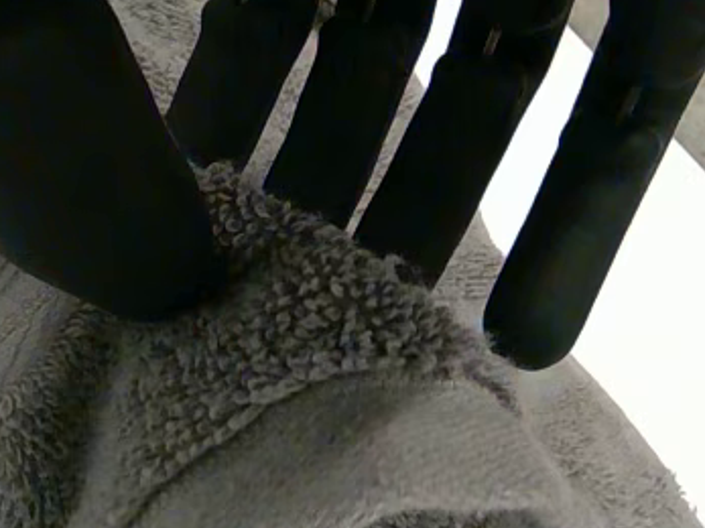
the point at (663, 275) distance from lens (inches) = 15.5
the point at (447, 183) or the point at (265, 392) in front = point at (265, 392)
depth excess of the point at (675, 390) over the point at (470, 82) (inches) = 6.8
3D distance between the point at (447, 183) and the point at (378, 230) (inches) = 0.6
